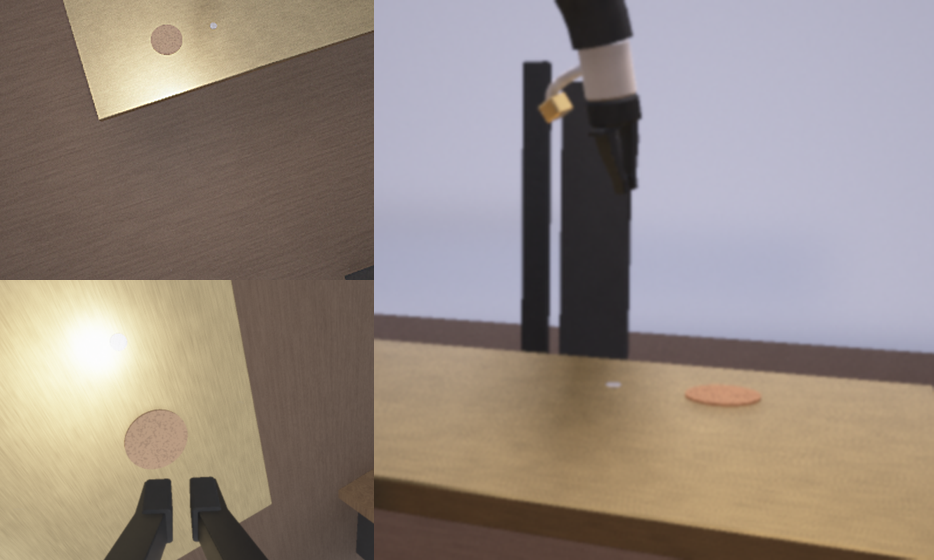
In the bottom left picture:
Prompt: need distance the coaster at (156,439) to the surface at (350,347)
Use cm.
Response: That's roughly 145.8 cm.

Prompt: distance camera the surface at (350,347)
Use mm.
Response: About 1461 mm.

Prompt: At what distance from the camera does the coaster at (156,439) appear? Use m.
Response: Roughly 0.400 m.

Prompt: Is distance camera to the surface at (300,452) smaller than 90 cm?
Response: no

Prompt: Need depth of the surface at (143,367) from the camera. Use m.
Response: Roughly 0.357 m from the viewpoint.

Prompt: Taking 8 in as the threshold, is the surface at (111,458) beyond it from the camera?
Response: yes

